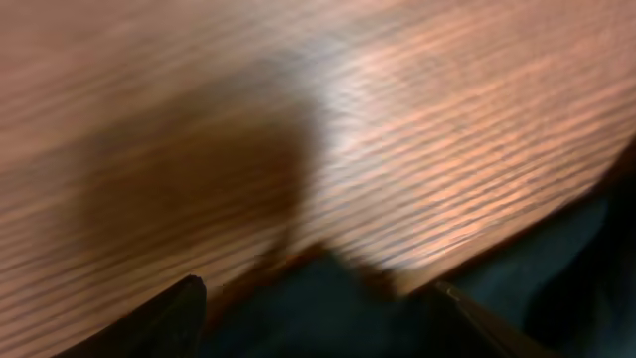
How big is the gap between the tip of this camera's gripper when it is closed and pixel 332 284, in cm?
2.7

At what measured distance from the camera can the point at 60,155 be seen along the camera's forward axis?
10.3 centimetres

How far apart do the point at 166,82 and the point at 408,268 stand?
0.108 meters

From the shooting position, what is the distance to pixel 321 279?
0.120 meters

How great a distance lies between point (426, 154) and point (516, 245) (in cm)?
5.4

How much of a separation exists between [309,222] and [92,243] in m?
0.074

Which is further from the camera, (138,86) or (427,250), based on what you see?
(427,250)

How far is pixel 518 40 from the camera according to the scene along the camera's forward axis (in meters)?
0.115

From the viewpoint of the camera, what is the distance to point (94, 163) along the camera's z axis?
105mm

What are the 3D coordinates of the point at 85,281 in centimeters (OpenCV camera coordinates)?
(-8.1, 3.5, 11.1)

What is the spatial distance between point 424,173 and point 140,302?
113mm

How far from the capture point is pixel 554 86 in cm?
12.0

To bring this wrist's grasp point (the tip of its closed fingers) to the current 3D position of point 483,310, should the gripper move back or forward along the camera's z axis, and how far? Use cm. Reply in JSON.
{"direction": "back", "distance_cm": 2.2}

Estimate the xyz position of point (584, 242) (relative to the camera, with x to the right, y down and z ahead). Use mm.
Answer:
(107, 25, 129)

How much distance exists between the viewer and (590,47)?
0.389 ft

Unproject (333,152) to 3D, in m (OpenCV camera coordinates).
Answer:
(0.005, -0.010, 0.114)

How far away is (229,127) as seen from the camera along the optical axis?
108mm

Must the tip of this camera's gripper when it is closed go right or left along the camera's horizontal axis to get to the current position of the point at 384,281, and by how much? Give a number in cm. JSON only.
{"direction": "right", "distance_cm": 2.6}

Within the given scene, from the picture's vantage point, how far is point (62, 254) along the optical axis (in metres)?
0.108

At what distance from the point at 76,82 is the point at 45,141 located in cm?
2.2

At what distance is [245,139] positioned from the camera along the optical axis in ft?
0.359

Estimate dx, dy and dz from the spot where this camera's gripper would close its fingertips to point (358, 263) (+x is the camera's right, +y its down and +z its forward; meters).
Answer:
(0.016, -0.002, 0.026)

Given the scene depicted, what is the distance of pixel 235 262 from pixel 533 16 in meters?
0.138
